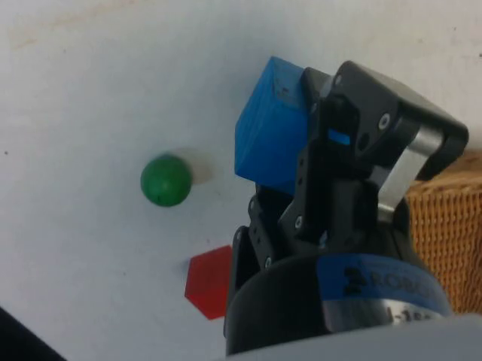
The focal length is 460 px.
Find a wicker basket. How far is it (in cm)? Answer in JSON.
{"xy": [446, 203], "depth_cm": 40.0}
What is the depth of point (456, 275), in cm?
47.2
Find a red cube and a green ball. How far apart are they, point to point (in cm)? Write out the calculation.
Red cube: at (209, 268), depth ≈ 46.6 cm
Green ball: at (166, 180), depth ≈ 37.2 cm
Gap in the image plane ≈ 9.3 cm
Depth gap = 46.6 - 37.2 = 9.4 cm
Total distance = √(gap in the image plane² + depth gap²) = √(9.3² + 9.4²) = 13.2 cm
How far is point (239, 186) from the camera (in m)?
0.420
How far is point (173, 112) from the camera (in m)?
0.369
